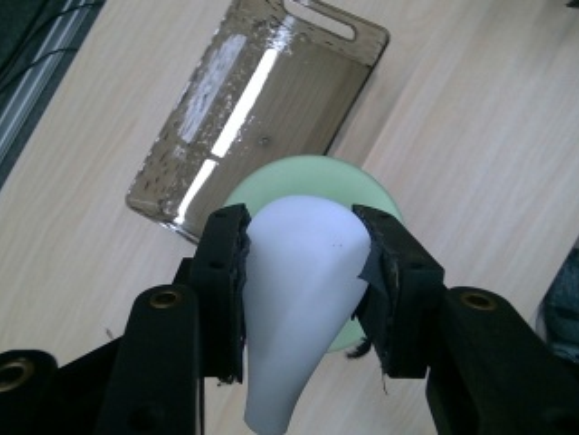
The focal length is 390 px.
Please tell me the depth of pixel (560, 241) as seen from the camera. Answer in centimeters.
Approximately 41.3 cm.

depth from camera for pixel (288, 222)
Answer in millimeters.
Approximately 104 mm.

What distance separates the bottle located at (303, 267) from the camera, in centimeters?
Approximately 9.4 cm.

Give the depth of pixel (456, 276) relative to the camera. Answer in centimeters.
Approximately 41.8 cm.

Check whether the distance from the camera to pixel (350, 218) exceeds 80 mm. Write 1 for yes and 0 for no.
1

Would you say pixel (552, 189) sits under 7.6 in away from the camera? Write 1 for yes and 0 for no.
0

